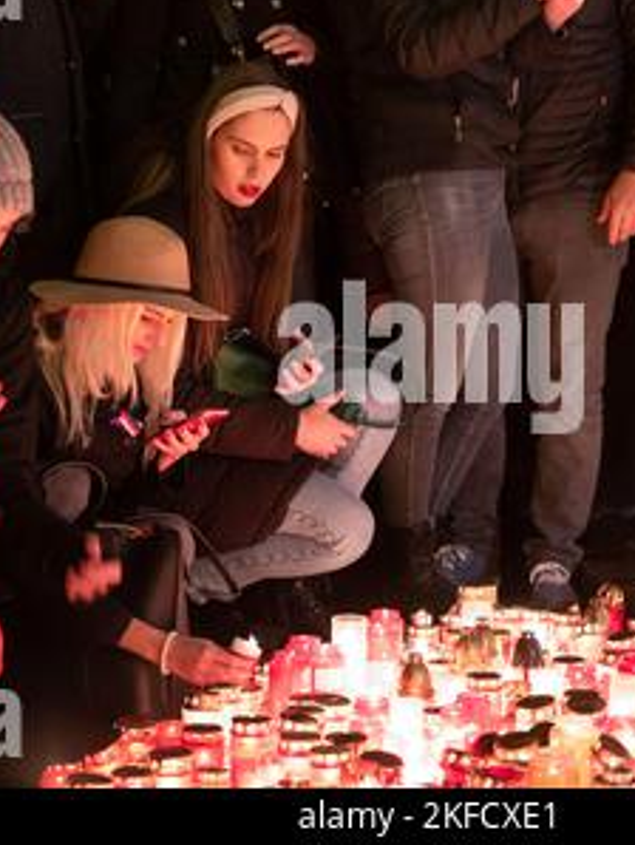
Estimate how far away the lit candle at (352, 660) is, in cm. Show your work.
Edges: (348, 613), (350, 695)
Physical size ≈ 15.9 cm
Size in pixels = sqrt((350 - 348)^2 + (695 - 613)^2) = 82 px
Focal length ≈ 4250 px
Depth = focal length * physical size / size in pixels = 4250 * 15.9 / 82 = 824.1 cm
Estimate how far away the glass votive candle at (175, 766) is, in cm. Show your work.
Edges: (151, 765), (194, 765)
Physical size ≈ 6.6 cm
Size in pixels = 194 - 151 = 43 px
Depth = focal length * physical size / size in pixels = 4250 * 6.6 / 43 = 652.3 cm
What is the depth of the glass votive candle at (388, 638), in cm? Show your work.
Edges: (385, 607), (385, 661)
Physical size ≈ 10.5 cm
Size in pixels = 661 - 607 = 54 px
Depth = focal length * physical size / size in pixels = 4250 * 10.5 / 54 = 826.4 cm
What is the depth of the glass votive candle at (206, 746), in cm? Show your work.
Edges: (203, 723), (203, 769)
Physical size ≈ 7.5 cm
Size in pixels = 769 - 723 = 46 px
Depth = focal length * physical size / size in pixels = 4250 * 7.5 / 46 = 692.9 cm
